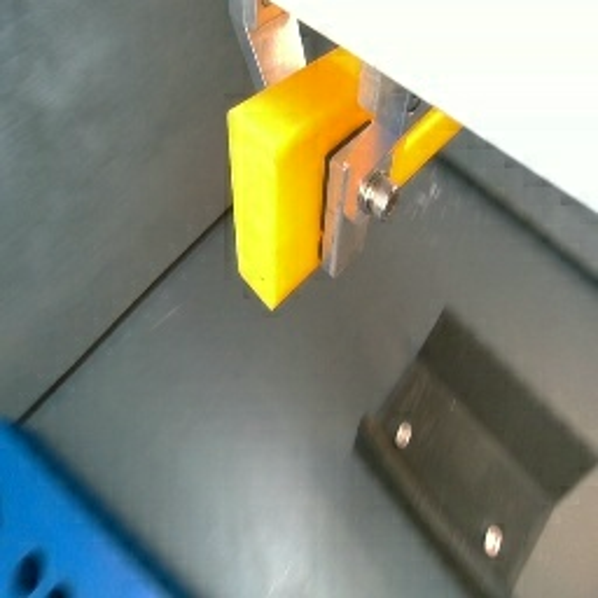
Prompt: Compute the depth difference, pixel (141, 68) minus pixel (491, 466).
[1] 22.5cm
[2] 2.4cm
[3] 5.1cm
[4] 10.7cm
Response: 3

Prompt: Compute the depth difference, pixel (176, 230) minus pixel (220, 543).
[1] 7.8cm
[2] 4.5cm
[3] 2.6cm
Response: 1

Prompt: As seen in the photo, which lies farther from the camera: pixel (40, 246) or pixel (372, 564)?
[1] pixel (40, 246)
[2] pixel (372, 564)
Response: 1

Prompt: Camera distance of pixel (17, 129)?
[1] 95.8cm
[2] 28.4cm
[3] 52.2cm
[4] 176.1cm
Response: 2

